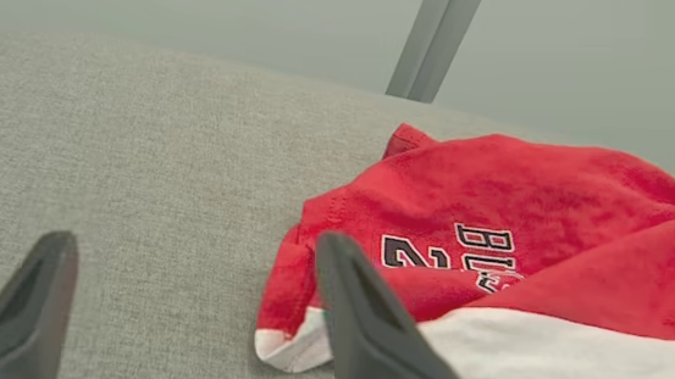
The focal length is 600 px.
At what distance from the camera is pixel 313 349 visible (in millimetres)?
208

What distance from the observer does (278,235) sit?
26.6 centimetres

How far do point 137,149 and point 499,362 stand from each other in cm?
18.2

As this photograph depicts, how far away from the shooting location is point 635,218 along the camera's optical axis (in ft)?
0.966

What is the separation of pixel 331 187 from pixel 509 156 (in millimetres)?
80

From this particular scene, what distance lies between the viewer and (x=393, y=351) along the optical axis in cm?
8.6

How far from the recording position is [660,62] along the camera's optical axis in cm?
78.7

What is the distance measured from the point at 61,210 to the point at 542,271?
193 mm

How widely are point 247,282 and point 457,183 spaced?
0.342 feet

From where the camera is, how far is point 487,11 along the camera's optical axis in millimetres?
727

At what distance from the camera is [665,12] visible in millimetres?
754

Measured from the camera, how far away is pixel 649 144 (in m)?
0.850

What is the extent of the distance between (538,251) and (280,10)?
0.491 metres

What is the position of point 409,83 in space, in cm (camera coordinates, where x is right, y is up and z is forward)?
(8.2, 12.5, 76.3)

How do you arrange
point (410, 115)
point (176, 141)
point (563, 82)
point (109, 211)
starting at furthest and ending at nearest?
1. point (563, 82)
2. point (410, 115)
3. point (176, 141)
4. point (109, 211)

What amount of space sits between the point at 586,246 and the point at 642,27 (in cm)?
56.3

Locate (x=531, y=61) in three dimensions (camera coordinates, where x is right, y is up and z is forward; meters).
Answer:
(0.215, 0.145, 0.769)

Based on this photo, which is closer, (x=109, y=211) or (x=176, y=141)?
(x=109, y=211)

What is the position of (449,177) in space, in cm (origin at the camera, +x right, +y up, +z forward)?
(4.7, 0.5, 28.2)

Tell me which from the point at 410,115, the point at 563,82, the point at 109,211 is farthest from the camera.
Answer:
the point at 563,82

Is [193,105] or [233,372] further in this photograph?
[193,105]

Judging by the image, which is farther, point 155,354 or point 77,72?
point 77,72

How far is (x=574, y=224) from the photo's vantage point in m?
0.287
